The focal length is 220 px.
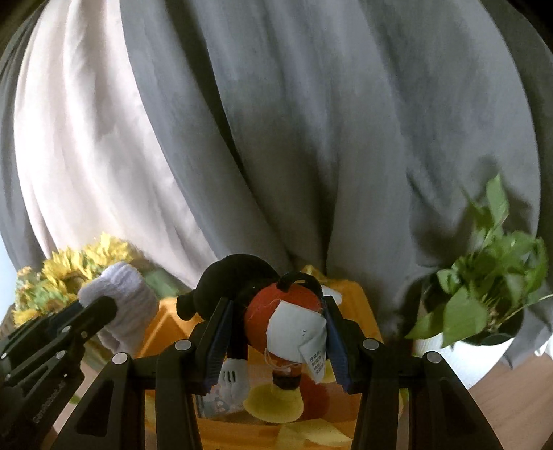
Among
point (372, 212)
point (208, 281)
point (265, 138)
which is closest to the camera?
point (208, 281)

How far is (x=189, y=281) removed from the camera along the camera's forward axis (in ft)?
1.13

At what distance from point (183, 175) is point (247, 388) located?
252 mm

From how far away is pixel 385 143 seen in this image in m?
0.19

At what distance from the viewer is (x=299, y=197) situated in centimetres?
27.3

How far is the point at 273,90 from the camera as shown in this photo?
0.730ft

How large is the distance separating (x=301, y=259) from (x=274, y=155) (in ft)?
0.49

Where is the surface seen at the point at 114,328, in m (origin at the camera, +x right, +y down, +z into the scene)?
(-0.118, 0.073, 0.117)

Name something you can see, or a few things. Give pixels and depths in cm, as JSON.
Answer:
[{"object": "plush toy", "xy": [283, 319], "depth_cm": 9.3}]

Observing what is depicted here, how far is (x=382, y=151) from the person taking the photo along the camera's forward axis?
189 millimetres

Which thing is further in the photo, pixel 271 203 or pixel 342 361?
pixel 271 203

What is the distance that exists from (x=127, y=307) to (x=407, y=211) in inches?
11.46

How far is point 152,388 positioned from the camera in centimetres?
5.6

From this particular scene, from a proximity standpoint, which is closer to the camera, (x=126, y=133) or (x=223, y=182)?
(x=223, y=182)

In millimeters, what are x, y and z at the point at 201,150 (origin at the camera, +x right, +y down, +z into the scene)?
(-84, -85, 233)

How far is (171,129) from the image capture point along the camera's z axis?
0.772 feet

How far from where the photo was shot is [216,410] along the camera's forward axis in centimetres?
20.5

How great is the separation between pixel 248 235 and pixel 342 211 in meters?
0.12
